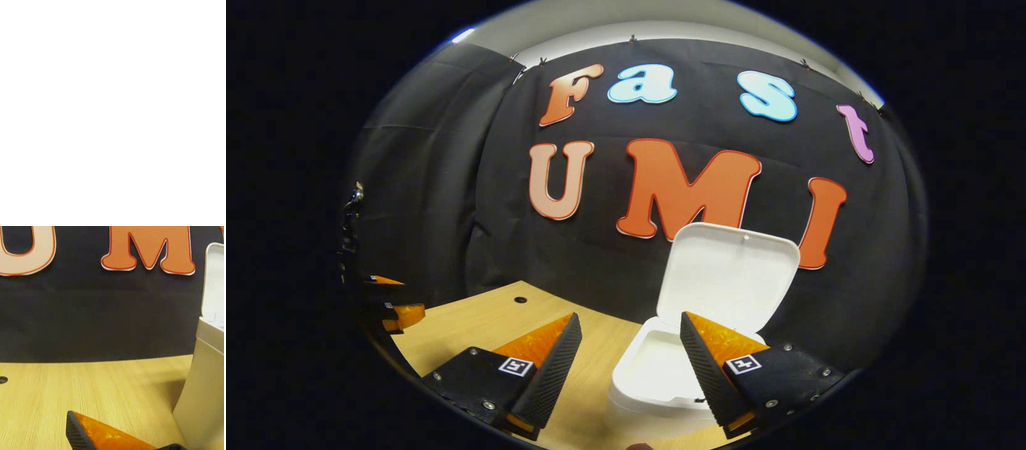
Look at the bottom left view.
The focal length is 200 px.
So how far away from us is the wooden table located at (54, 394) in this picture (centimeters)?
Approximately 50.9 cm
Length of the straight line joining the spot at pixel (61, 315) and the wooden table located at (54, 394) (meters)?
Approximately 0.274 m
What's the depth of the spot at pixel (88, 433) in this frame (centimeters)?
Approximately 11.9 cm
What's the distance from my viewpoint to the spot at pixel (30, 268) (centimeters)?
Approximately 51.3 cm
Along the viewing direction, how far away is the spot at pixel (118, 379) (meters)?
Approximately 0.621 m
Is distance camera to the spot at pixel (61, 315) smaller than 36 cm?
No
